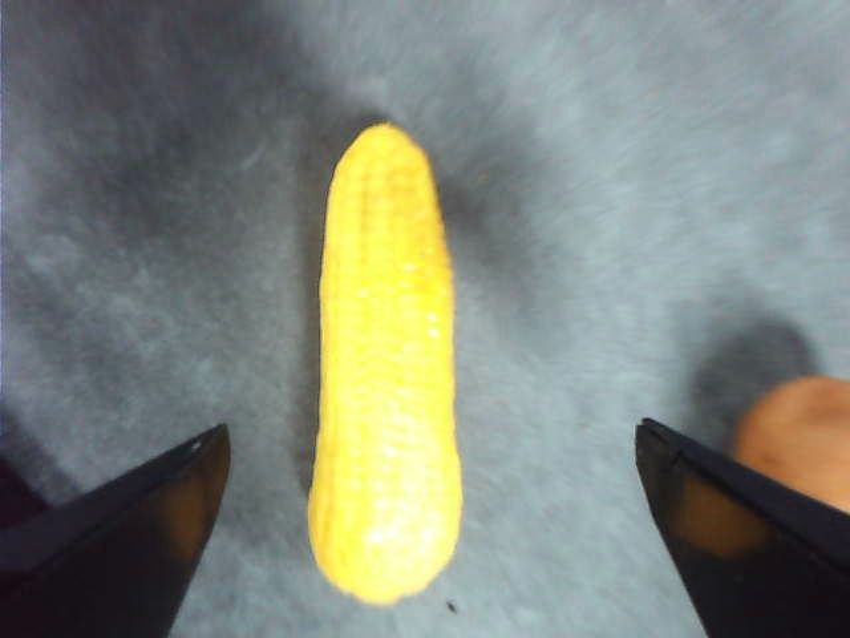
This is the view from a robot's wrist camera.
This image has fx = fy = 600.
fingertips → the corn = 0.04 m.
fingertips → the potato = 0.12 m.
